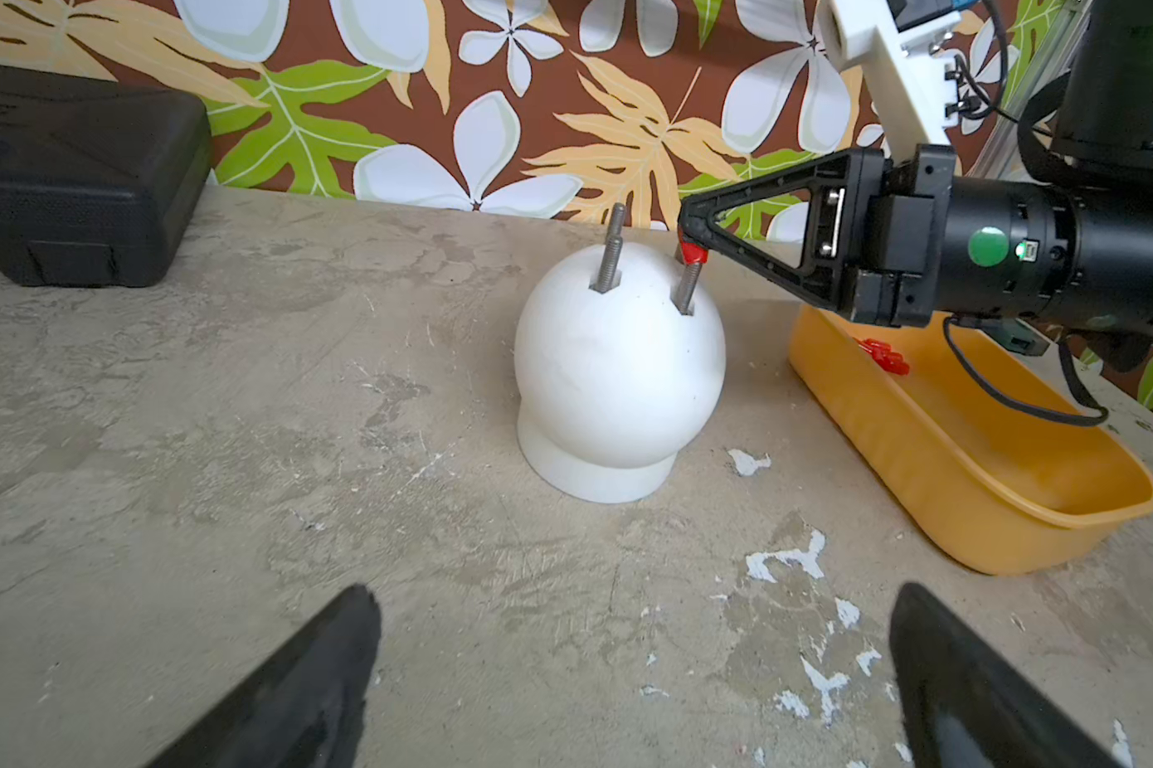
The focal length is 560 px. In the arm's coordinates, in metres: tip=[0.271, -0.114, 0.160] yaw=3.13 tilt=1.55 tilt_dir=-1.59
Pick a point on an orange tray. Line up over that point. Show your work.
Orange tray: pixel (1053, 478)
Going straight down, the gripper lands: below the picture
Offset right in the picture ≈ 0.352 m
Offset up in the picture ≈ 0.243 m
Picture right, in the arm's axes = (cos(yaw), sin(yaw)) = (cos(3.13), sin(3.13)) = (-1.000, 0.012)
Picture up, in the arm's axes = (-sin(yaw), cos(yaw)) = (-0.012, -1.000)
Move = offset right × picture right + offset up × picture up = 0.352 × (-1.000, 0.012) + 0.243 × (-0.012, -1.000) = (-0.355, -0.239) m
Goal = tip + move = (0.271, -0.114) + (-0.355, -0.239) = (-0.084, -0.353) m
Distance to move = √((-0.355)² + (-0.239)²) = 0.428 m
Lined up to begin with (within 0.02 m)? 0.428 ≥ 0.02, so no
